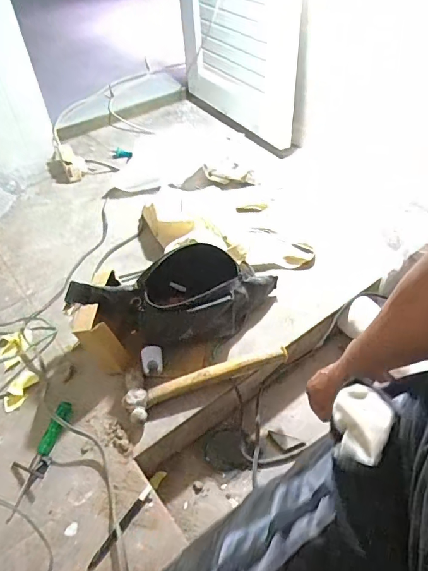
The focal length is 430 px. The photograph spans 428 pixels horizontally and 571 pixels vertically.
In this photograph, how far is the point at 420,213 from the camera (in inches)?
43.03

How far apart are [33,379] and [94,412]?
148mm

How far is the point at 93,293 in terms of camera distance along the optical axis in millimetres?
829

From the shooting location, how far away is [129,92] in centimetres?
187.8

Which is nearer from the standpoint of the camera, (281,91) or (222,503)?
(222,503)

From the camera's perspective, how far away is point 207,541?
0.388 meters

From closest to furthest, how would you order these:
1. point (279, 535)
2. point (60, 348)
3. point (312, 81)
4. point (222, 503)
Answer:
1. point (279, 535)
2. point (222, 503)
3. point (60, 348)
4. point (312, 81)

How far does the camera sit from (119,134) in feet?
5.182

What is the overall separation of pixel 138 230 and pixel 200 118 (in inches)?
28.65

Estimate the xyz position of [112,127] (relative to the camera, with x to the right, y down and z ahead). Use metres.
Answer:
(-0.376, -0.587, 1.595)

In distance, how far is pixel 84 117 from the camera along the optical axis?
1592mm

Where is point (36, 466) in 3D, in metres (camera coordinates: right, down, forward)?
(-0.294, 0.300, 0.712)

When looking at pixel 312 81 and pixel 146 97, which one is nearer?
pixel 312 81

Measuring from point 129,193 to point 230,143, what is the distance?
1.390ft

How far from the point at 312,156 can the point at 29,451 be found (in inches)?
36.93

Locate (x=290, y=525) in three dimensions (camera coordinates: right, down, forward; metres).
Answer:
(0.064, 0.203, 0.364)

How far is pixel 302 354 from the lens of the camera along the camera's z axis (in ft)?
2.932

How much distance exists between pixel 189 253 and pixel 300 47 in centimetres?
70.2

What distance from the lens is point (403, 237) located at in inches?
41.25

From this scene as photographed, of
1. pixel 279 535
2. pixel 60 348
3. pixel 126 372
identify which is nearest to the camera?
pixel 279 535

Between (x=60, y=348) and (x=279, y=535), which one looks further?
(x=60, y=348)

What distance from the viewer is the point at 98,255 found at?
3.670 feet

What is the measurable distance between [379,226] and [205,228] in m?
0.433
